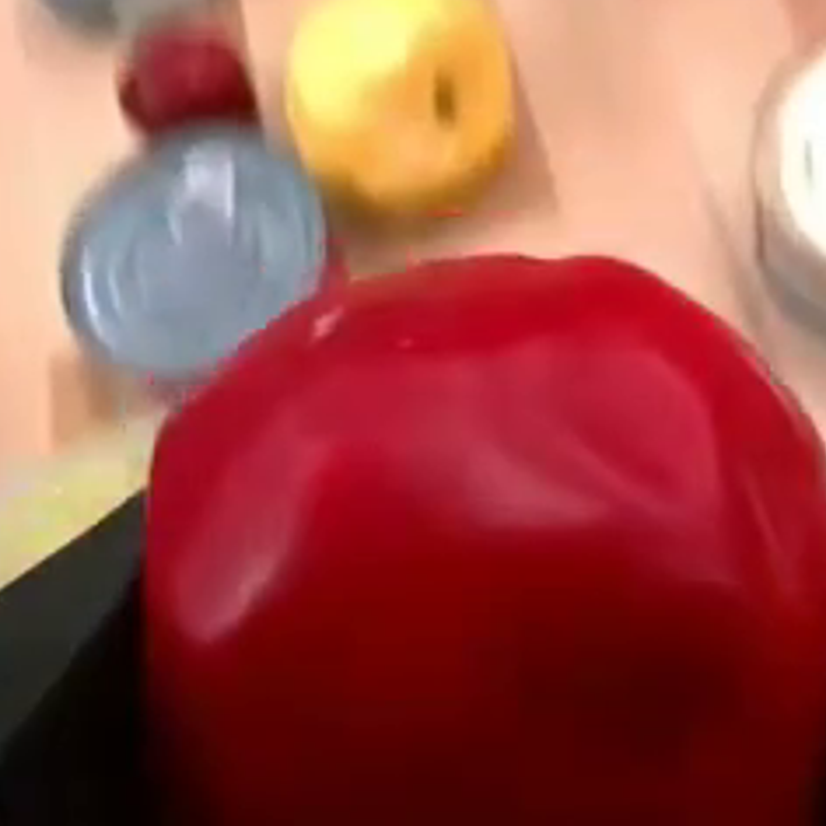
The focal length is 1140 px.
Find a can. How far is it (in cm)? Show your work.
Position in the image: (197, 232)
Edge pixels: (80, 339), (296, 166)
Span in the image = sqrt((296 - 80)^2 + (339 - 166)^2) = 277 px
Actual span: about 8.3 cm
Depth = focal length * actual span / span in the image = 1140 * 8.3 / 277 = 34.2 cm
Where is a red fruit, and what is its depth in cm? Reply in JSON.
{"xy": [495, 582], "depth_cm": 7.0}
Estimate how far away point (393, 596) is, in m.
0.071
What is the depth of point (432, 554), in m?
0.070
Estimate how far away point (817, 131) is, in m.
0.298
